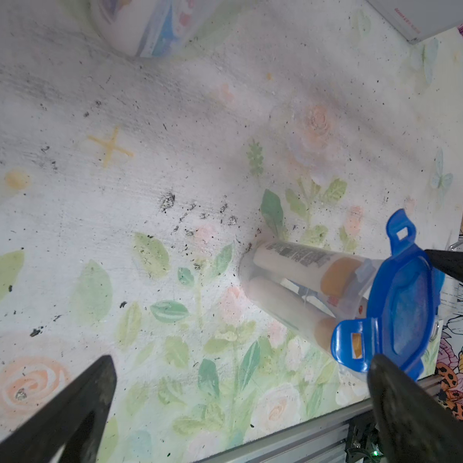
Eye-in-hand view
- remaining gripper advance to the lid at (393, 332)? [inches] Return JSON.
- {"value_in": 2.2}
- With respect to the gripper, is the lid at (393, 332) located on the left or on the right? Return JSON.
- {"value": "right"}
